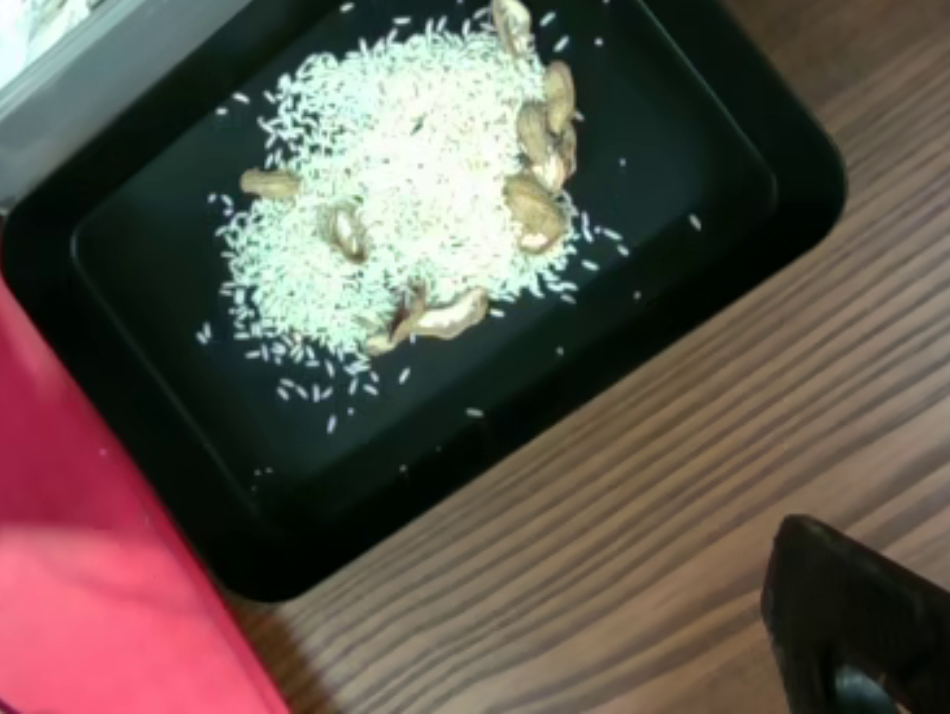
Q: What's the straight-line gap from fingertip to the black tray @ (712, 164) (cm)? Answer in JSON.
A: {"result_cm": 26.4}
